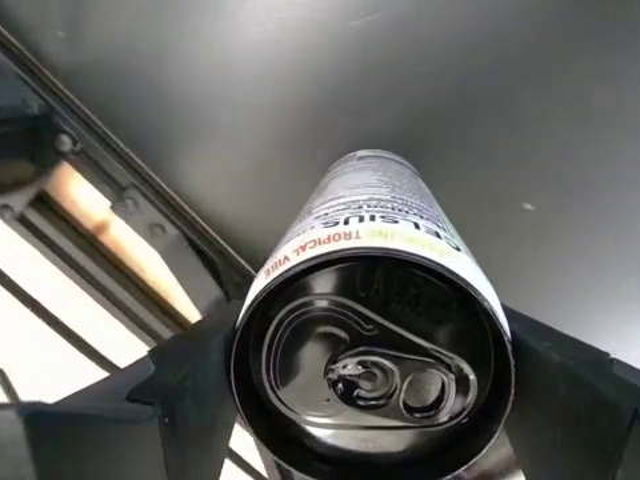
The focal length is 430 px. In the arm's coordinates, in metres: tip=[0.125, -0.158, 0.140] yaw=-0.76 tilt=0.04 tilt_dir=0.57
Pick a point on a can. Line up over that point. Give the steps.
Can: pixel (372, 355)
Where the gripper would land: (361, 319)
Offset right in the picture ≈ -0.001 m
Offset up in the picture ≈ 0.006 m, ignoring height (the point only appears below the landing spot because of the viewpoint)
Picture right, in the arm's axes = (cos(yaw), sin(yaw)) = (cos(-0.76), sin(-0.76)) = (0.725, -0.689)
Picture up, in the arm's axes = (-sin(yaw), cos(yaw)) = (0.689, 0.725)
Move = offset right × picture right + offset up × picture up = -0.001 × (0.725, -0.689) + 0.006 × (0.689, 0.725) = (0.003, 0.005) m
Goal = tip + move = (0.125, -0.158) + (0.003, 0.005) = (0.128, -0.153) m
Distance to move = √(0.003² + 0.005²) = 0.006 m
Lined up already (within 0.02 m)? 0.006 < 0.02, so yes
